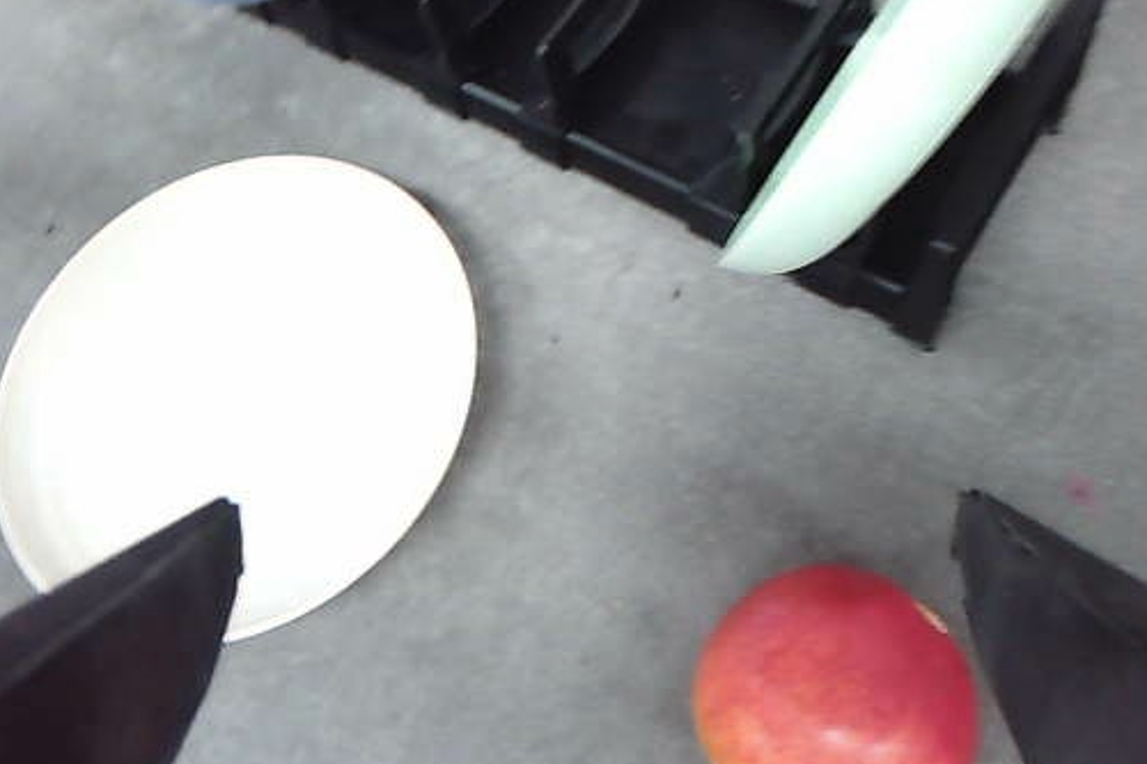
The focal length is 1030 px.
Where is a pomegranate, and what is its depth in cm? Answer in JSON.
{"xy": [833, 687], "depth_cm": 27.9}
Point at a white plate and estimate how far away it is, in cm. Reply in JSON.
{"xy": [262, 340], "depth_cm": 44.4}
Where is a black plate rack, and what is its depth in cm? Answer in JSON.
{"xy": [659, 72], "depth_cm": 45.7}
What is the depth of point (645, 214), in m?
0.435
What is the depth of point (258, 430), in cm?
42.4
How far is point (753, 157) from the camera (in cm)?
37.7
